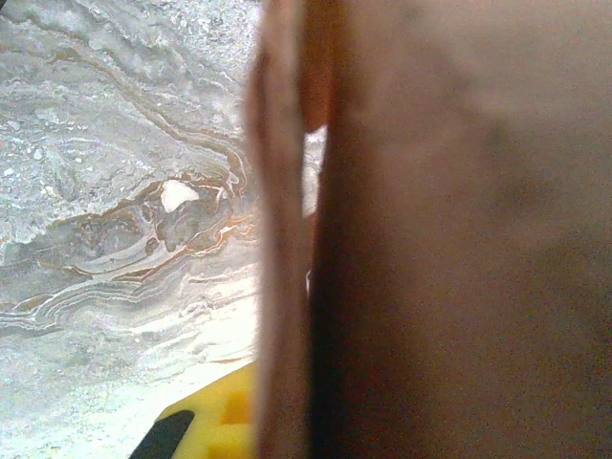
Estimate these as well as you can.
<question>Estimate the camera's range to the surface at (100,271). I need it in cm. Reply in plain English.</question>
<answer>The range from the camera to the surface at (100,271) is 21 cm.</answer>
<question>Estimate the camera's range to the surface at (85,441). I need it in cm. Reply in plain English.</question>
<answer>The range from the camera to the surface at (85,441) is 21 cm.</answer>
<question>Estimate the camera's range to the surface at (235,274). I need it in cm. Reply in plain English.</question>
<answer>The range from the camera to the surface at (235,274) is 25 cm.</answer>
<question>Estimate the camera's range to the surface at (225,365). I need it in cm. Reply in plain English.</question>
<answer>The range from the camera to the surface at (225,365) is 25 cm.</answer>
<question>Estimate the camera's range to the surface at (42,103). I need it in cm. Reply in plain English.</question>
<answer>The range from the camera to the surface at (42,103) is 19 cm.</answer>
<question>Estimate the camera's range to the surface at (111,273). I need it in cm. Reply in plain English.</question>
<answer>The range from the camera to the surface at (111,273) is 21 cm.</answer>
